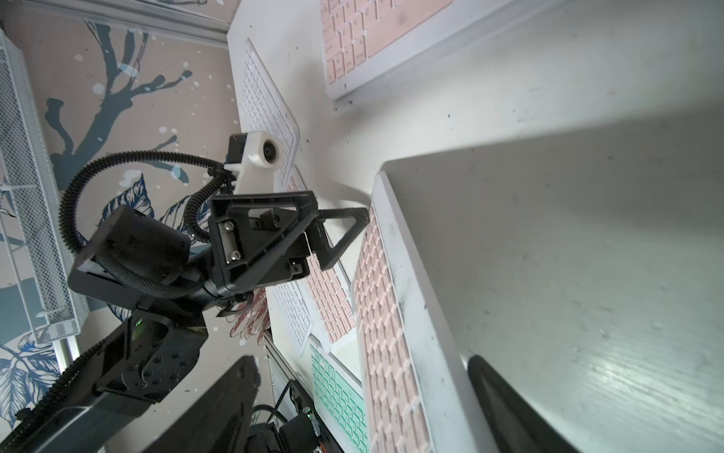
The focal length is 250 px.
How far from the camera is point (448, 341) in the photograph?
9.7cm

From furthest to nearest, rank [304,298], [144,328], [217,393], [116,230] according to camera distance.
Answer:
[304,298]
[144,328]
[116,230]
[217,393]

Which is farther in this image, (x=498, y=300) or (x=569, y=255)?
(x=498, y=300)

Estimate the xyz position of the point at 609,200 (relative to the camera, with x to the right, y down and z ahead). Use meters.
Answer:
(0.123, -0.011, 0.125)

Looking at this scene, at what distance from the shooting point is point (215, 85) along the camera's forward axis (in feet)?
2.022

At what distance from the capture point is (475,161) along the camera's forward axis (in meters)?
0.173

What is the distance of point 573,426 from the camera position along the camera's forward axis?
6.02 inches

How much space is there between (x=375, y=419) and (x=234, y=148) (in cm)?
24.3

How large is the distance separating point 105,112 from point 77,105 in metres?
0.039

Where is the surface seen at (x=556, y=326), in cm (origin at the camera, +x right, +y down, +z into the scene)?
(11.7, 5.7, 15.2)

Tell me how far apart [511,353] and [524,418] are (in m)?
0.132

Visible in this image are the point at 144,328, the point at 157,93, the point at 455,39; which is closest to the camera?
the point at 455,39

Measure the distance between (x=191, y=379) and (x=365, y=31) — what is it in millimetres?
799

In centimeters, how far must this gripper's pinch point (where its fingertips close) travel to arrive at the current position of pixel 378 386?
8.5

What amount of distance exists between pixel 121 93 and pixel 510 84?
70.7cm

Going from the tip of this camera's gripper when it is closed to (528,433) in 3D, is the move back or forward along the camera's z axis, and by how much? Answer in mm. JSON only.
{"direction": "back", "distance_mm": 34}

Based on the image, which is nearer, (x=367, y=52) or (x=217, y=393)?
(x=217, y=393)

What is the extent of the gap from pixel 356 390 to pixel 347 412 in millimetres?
61

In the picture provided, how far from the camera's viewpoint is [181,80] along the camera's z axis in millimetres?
576

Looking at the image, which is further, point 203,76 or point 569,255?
point 203,76

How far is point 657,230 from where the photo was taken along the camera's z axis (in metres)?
0.115

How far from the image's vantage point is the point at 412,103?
20.5cm

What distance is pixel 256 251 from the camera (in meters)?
0.167

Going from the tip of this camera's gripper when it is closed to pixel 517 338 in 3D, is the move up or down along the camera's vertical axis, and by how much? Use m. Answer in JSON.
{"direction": "down", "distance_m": 0.021}

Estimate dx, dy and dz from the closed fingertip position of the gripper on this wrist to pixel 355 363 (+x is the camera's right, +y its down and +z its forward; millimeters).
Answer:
(-8, 130, 257)

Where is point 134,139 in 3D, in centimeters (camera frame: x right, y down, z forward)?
(-47.9, -16.7, 53.9)

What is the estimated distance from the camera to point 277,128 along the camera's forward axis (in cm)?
42.0
